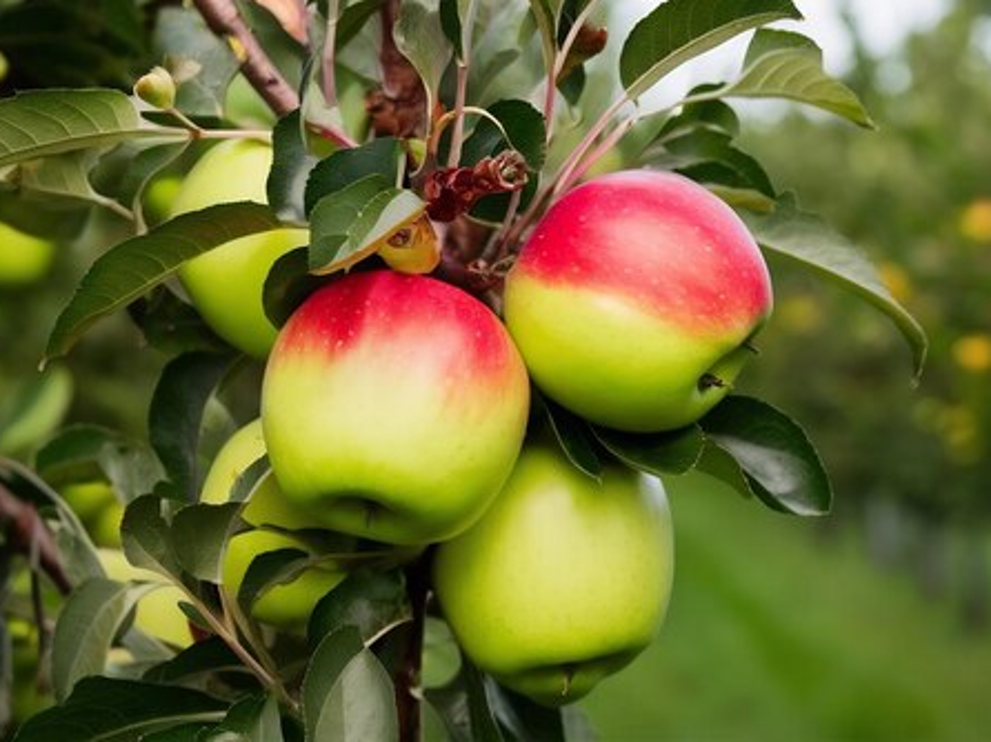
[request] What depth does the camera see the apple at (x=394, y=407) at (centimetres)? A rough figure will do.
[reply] That's 62 centimetres.
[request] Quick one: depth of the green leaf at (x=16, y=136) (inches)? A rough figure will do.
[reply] Somewhere near 25 inches.
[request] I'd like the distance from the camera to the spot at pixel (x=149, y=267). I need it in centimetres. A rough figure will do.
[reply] Its depth is about 64 centimetres.
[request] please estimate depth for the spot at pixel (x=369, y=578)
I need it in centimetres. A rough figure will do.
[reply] 67 centimetres from the camera.
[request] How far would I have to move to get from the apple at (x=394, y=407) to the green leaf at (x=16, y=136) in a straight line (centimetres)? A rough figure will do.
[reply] Around 13 centimetres, point to point.
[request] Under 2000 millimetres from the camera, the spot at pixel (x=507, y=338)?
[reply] Yes.
